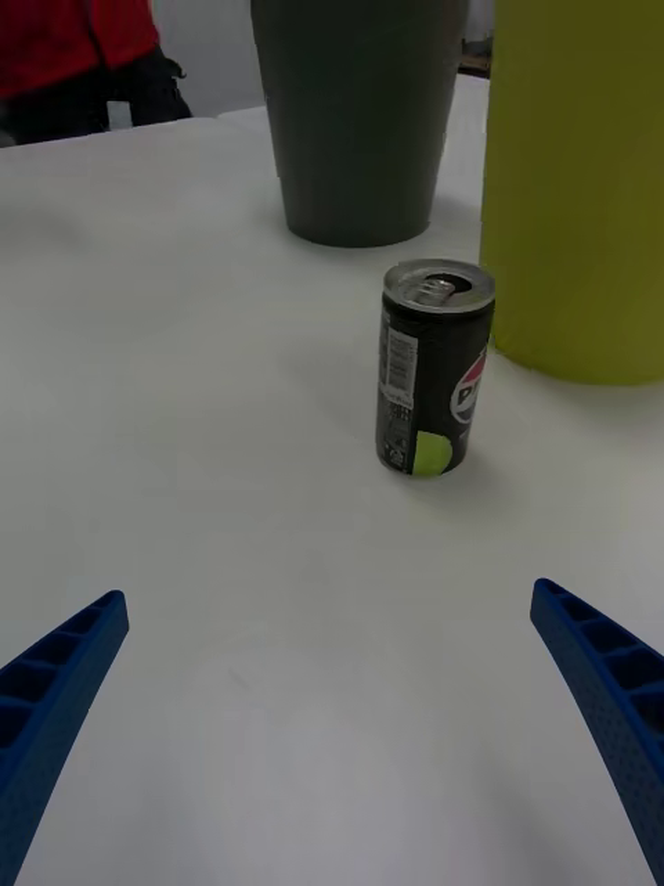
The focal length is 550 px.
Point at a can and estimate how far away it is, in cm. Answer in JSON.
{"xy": [433, 371], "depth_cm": 24.9}
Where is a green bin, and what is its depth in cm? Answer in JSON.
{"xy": [583, 182], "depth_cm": 28.4}
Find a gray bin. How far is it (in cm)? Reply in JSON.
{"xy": [358, 125], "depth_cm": 45.6}
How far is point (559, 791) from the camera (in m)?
0.179
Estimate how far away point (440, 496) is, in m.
0.285
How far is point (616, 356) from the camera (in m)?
0.342
